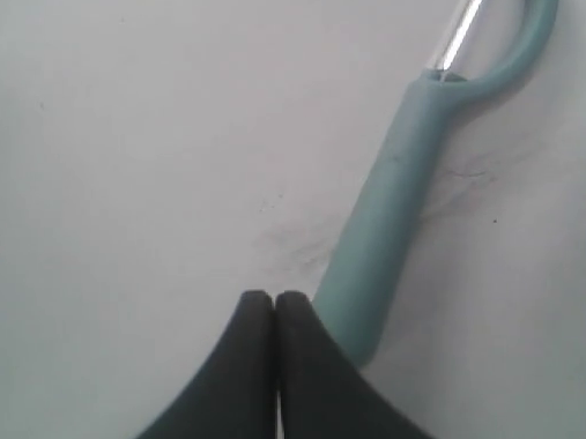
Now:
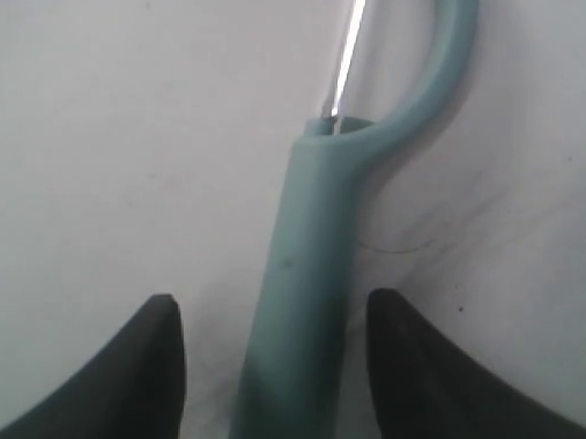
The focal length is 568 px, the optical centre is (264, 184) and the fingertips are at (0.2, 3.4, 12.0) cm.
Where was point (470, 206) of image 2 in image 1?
[519, 153]
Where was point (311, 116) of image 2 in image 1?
[425, 67]
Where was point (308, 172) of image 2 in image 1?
[422, 101]
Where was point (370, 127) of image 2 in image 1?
[465, 82]
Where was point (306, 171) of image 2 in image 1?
[421, 100]
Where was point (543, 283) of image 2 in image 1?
[556, 214]
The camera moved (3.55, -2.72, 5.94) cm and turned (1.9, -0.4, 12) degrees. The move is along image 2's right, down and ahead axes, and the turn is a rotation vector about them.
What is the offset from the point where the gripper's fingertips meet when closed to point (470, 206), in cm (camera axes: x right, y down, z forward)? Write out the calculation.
Match in image 1: (519, 153)
Lens distortion: small
Without the rotation = (519, 153) rotated by (-1.9, 0.4, -12) degrees = (513, 119)
Parallax in y = 119 - 206 = -87 px
Pixels from centre = 119 - 184 = -65 px
Depth = (focal length * move down - pixels from centre * move ahead) / parallax = (568 * (-2.72) - (-65) * 5.94) / (-87) = (-1544.96 - (-386.1)) / (-87) = -1158.86 / (-87) = 13.3 cm
Right of the camera = (x - centre x) * depth / focal length = (470 - 264) * 13.3 / 568 = 4.8 cm
Down from the camera = (y - centre y) * depth / focal length = (206 - 184) * 13.3 / 568 = 0.5 cm
From the fingertips = (right, down, depth) - fingertips = (4.8, 0.5, 13.3) - (0.2, 3.4, 12.0) = (4.6, -2.9, 1.3) cm
Is that point where the fingertips would close? no
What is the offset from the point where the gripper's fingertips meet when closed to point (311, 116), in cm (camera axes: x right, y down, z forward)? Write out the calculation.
Match in image 1: (425, 67)
Lens distortion: small
Without the rotation = (425, 67) rotated by (-1.9, 0.4, -12) degrees = (402, 55)
Parallax in x = 402 - 311 = 91 px
Pixels from centre = 402 - 264 = 138 px
Depth = (focal length * move right - pixels from centre * move ahead) / parallax = (568 * 3.55 - 138 * 5.94) / 91 = (2016.4 - 819.72) / 91 = 1196.68 / 91 = 13.2 cm
Right of the camera = (x - centre x) * depth / focal length = (311 - 264) * 13.2 / 568 = 1.1 cm
Down from the camera = (y - centre y) * depth / focal length = (116 - 184) * 13.2 / 568 = -1.6 cm
From the fingertips = (right, down, depth) - fingertips = (1.1, -1.6, 13.2) - (0.2, 3.4, 12.0) = (0.9, -5.0, 1.2) cm
Is that point where the fingertips would close? no
